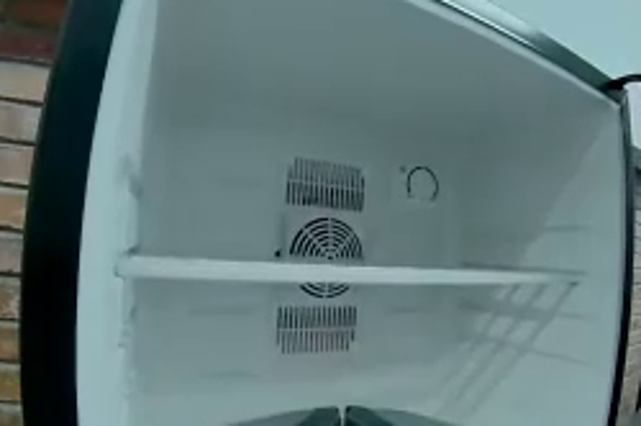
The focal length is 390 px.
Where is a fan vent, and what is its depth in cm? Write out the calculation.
Position in the image: (326, 186)
Edges: (289, 180), (363, 188)
Size in pixels = sqrt((363 - 289)**2 + (188 - 180)**2) = 74 px
Physical size ~ 8.3 cm
Distance = focal length * physical size / size in pixels = 390 * 8.3 / 74 = 43.7 cm
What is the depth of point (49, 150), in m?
0.124
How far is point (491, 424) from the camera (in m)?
0.391
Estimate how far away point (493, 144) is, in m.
0.417
